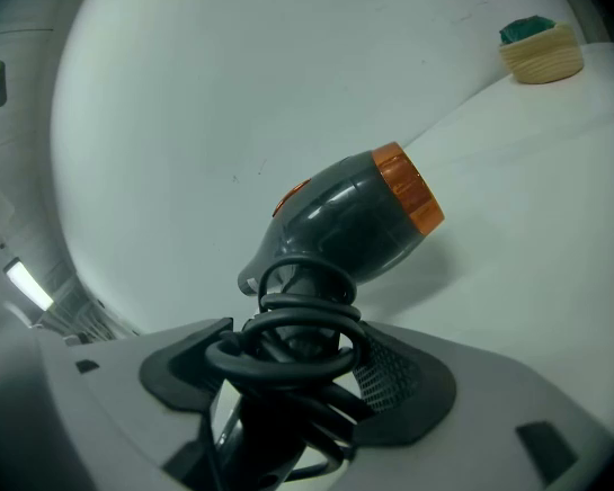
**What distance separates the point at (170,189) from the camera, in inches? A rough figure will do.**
16 in or so.

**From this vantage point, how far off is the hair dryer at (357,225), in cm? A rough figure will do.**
I'd estimate 11 cm.

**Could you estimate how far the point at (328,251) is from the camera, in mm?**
About 115 mm.

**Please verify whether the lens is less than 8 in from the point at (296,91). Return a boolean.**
false

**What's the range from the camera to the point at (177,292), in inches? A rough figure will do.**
It's 29 in away.

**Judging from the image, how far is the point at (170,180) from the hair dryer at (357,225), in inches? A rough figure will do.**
roughly 22 in

